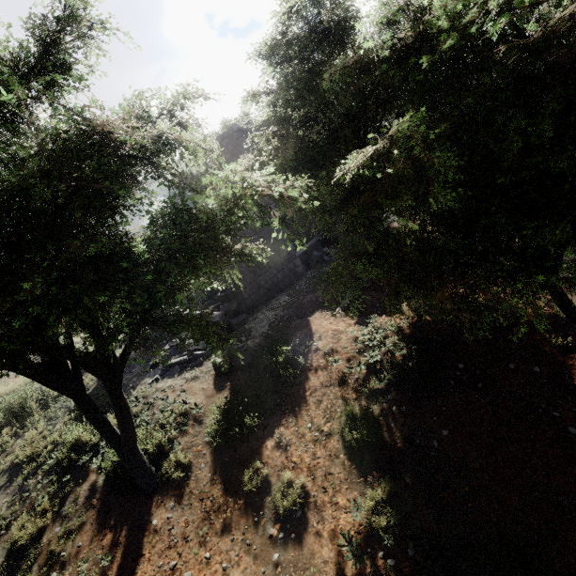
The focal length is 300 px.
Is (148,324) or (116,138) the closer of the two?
(116,138)

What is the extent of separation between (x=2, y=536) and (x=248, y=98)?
12.1 m

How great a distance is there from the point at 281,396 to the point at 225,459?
6.24 feet

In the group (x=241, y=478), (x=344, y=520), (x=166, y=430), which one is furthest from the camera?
(x=166, y=430)

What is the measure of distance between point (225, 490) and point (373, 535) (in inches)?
119

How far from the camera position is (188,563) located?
5.35m

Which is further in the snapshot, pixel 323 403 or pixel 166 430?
pixel 166 430

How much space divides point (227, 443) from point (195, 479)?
3.16 feet

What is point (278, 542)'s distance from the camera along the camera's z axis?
5.27 meters

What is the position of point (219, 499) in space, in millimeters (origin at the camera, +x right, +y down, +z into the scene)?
(-1404, 4339, 6073)

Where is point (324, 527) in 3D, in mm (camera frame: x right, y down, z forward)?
(654, 4282, 5284)

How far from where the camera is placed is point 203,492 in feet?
20.6

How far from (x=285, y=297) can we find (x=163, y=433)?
6.85 meters

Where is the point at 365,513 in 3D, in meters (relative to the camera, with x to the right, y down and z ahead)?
(1.36, 3.93, 5.15)

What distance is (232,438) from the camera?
7126 millimetres

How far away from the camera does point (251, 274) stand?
42.6ft

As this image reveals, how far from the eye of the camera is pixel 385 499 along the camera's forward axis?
5330 mm

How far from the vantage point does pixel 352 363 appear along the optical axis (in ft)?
26.4

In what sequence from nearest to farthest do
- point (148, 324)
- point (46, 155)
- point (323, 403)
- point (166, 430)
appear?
point (46, 155)
point (148, 324)
point (323, 403)
point (166, 430)

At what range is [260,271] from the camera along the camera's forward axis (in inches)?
529

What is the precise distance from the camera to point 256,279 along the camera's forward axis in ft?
43.1

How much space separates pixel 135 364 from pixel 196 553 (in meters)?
7.83
